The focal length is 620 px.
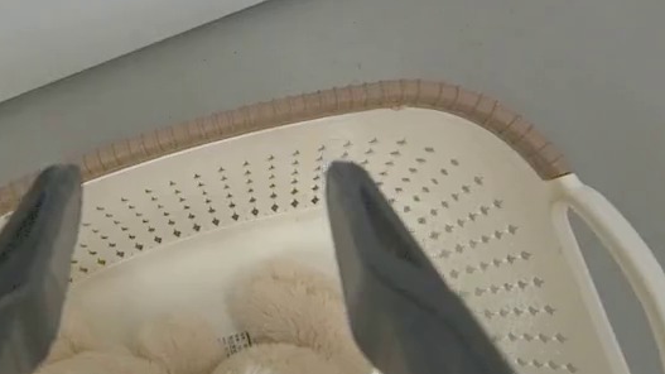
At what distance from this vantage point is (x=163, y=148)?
267 mm

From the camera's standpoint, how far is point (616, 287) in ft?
1.355

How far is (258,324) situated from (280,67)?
0.175 m

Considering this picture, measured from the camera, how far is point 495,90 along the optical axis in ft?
1.459

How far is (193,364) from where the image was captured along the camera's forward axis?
0.364 metres

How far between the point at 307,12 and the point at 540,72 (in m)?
0.166

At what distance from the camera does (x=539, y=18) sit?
0.461 meters

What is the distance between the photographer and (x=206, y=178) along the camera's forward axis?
0.305m

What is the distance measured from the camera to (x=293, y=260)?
0.385m

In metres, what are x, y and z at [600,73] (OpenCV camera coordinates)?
(0.179, -0.078, 0.456)

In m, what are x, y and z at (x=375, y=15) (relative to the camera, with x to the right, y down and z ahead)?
(0.029, -0.121, 0.446)

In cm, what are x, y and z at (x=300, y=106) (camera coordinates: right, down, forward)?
(-1.4, -3.4, 26.9)

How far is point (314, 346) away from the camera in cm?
35.0

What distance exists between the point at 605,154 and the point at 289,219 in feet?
0.712

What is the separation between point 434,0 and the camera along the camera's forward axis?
454 mm

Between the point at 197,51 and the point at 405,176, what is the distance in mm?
196
